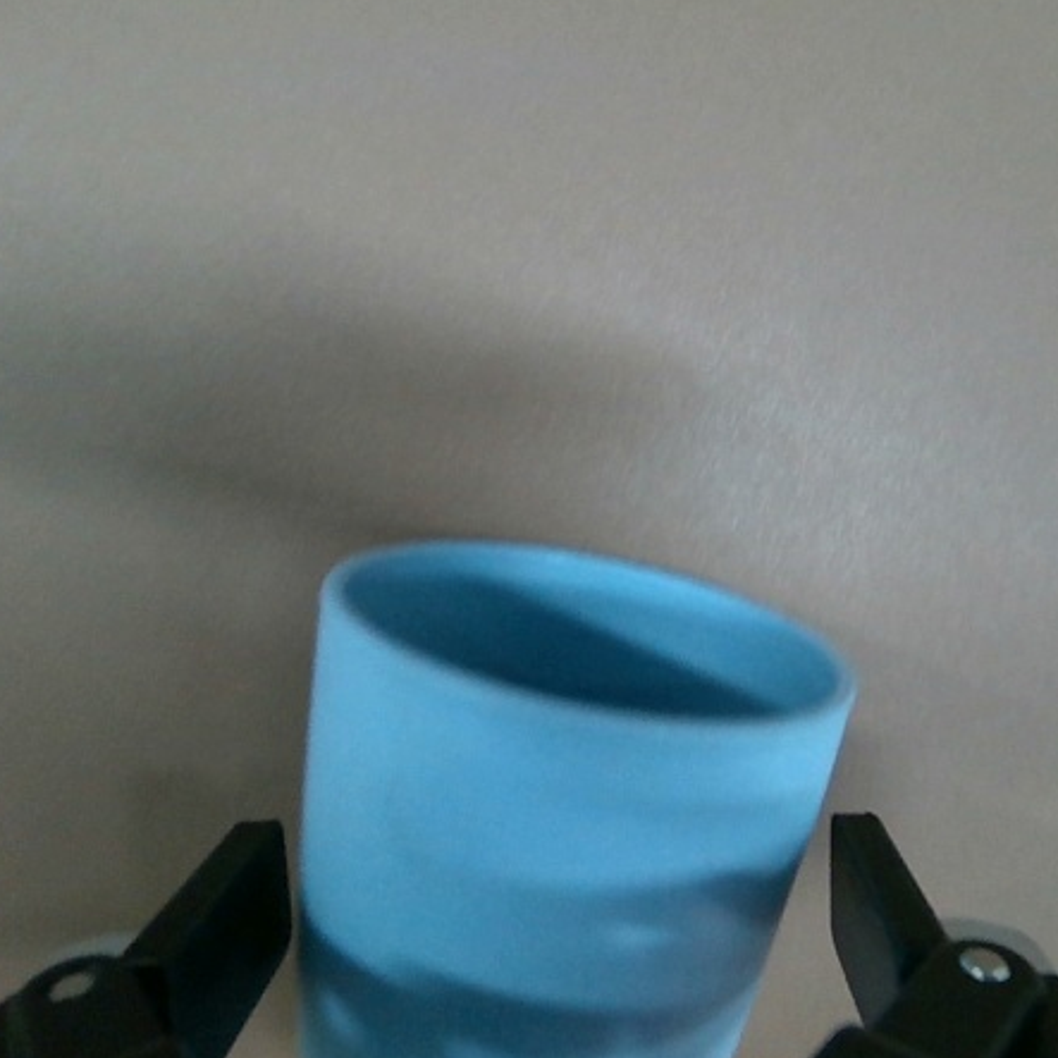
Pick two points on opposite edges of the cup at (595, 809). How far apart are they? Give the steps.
Physical size ~ 7.2 cm
Edges: (305, 803), (818, 814)
Size in the image = sqrt((818 - 305)**2 + (814 - 803)**2) = 513 px
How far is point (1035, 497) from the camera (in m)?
0.173
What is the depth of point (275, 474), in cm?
16.4
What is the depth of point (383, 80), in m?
0.159
